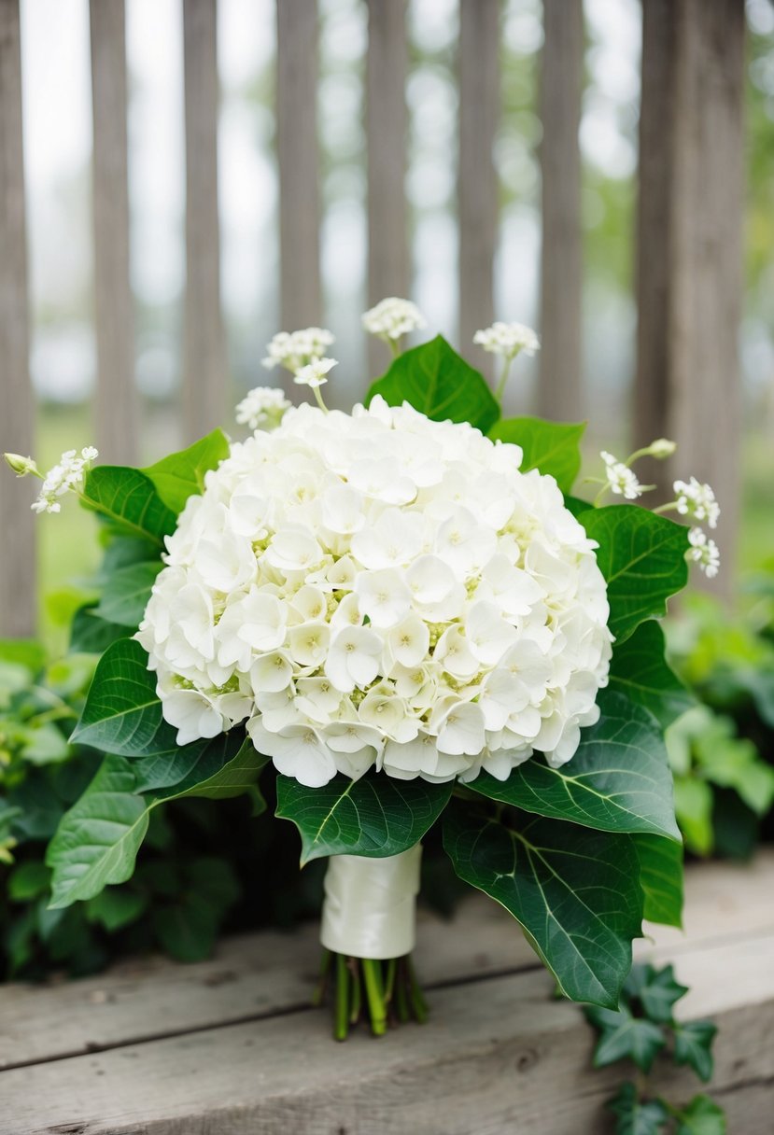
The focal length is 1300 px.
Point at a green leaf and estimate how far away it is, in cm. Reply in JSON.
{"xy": [599, 777], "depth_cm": 65.7}
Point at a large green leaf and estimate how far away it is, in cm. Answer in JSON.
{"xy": [128, 813], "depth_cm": 69.4}
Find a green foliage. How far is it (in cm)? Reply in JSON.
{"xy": [557, 892], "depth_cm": 65.6}
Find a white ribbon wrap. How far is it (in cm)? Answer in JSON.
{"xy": [372, 904], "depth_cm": 69.6}
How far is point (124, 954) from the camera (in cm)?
84.4
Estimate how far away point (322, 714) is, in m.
0.601
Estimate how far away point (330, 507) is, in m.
0.619
